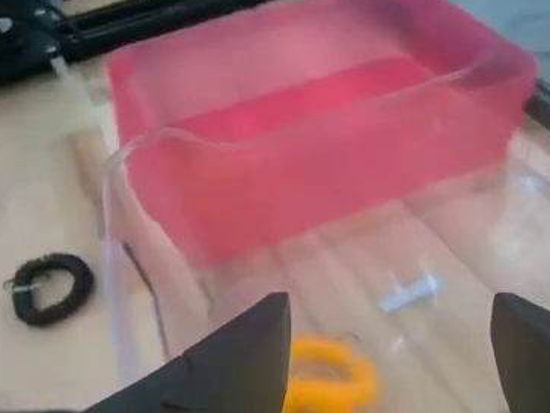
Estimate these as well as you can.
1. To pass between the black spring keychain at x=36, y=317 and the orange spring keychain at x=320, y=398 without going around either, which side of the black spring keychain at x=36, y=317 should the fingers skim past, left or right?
right
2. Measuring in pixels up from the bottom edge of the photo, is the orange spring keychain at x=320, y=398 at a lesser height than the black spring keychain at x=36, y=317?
yes
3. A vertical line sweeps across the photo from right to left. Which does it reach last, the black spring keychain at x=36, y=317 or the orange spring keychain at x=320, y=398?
the black spring keychain
